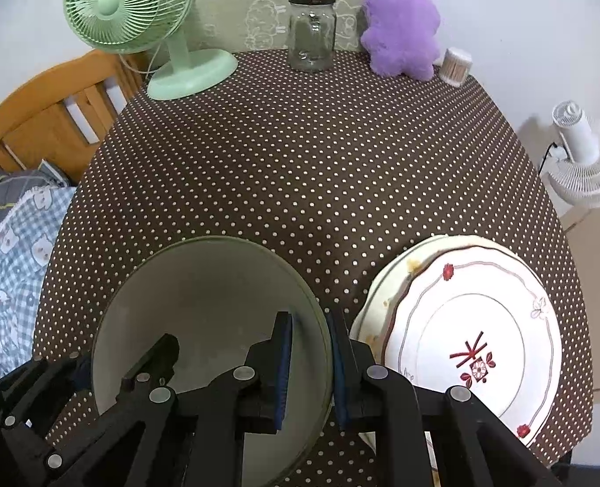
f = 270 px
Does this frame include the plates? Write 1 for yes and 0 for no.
1
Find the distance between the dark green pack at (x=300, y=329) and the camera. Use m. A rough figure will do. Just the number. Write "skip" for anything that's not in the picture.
skip
